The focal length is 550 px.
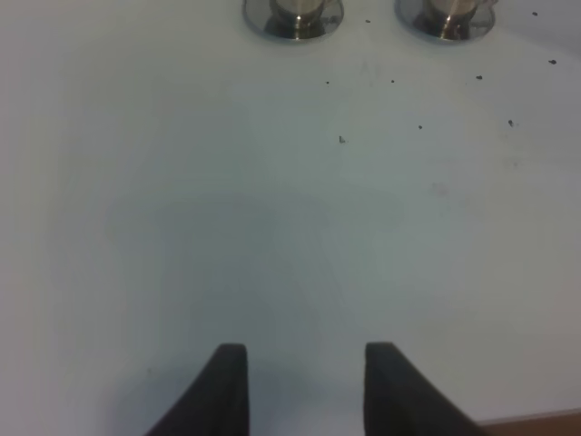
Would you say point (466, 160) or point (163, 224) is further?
point (466, 160)

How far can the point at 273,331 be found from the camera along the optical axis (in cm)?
36.6

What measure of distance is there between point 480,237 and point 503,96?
150 millimetres

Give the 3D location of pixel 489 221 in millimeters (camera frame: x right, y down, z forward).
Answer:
(151, 5, 420)

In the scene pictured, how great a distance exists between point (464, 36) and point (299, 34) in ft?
0.510

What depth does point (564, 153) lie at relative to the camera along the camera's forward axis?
45.7 centimetres

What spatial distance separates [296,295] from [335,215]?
7.2 cm

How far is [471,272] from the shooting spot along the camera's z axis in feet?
1.299

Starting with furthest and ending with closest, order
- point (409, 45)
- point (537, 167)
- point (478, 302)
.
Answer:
1. point (409, 45)
2. point (537, 167)
3. point (478, 302)

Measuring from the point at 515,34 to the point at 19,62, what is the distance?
1.492 ft

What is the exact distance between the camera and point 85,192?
41.8 cm

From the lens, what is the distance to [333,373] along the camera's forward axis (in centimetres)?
35.3

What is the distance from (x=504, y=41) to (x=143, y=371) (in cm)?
43.2

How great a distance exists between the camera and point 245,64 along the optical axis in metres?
0.497

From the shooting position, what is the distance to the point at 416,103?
0.481 meters

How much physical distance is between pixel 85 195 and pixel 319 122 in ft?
0.640

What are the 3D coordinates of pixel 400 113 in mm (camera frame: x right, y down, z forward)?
(95, -86, 473)

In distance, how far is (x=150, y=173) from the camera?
43.0 cm

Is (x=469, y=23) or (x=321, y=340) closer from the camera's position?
(x=321, y=340)

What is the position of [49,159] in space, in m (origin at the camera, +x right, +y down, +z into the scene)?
(-0.187, -0.043, 0.434)

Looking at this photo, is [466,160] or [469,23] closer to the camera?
[466,160]

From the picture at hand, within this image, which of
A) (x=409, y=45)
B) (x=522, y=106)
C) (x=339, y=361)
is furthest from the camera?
(x=409, y=45)

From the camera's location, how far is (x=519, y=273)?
15.65 inches
